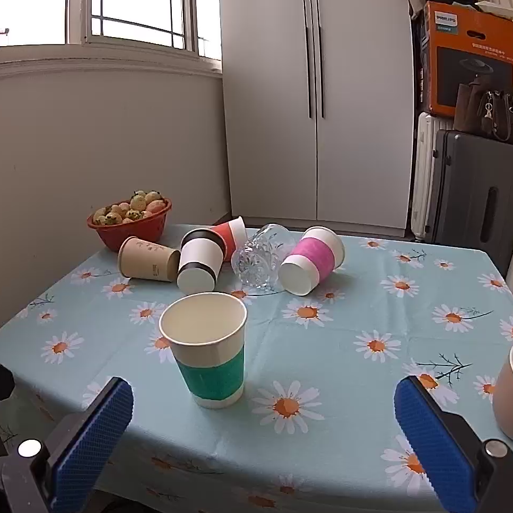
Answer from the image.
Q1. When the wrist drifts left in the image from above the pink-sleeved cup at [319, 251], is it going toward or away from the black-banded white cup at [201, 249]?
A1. Toward

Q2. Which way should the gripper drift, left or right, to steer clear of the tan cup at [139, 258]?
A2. Right

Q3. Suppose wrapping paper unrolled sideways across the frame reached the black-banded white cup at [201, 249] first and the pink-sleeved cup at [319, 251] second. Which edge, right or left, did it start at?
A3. Left

